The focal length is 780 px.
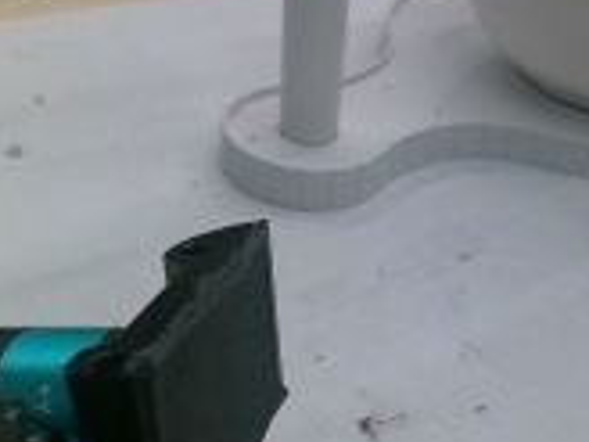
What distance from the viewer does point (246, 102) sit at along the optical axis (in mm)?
288

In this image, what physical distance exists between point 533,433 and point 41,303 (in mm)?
135

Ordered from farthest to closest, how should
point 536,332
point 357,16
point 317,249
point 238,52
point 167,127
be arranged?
1. point 357,16
2. point 238,52
3. point 167,127
4. point 317,249
5. point 536,332

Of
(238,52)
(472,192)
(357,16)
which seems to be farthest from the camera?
(357,16)

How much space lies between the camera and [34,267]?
237mm

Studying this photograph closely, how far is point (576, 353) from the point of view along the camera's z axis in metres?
0.214

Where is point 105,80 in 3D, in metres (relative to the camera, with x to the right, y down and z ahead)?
(-0.069, -0.053, 0.322)

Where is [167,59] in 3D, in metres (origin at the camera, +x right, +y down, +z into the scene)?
(-0.049, -0.065, 0.337)

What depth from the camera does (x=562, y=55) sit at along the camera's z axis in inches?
10.86

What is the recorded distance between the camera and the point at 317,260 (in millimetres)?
244

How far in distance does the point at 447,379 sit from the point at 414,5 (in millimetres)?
222

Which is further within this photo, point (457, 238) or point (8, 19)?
point (8, 19)

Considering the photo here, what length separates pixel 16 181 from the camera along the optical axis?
269 mm

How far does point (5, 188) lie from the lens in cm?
26.5

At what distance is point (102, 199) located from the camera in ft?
0.862

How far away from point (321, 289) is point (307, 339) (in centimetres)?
2.1

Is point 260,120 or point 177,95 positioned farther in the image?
point 177,95

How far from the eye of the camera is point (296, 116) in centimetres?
26.7

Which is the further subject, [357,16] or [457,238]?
[357,16]

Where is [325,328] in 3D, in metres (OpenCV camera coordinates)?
(0.009, 0.030, 0.221)

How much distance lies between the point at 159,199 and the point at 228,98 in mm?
68

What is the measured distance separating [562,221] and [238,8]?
19.2 cm

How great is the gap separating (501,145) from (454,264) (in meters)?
0.068
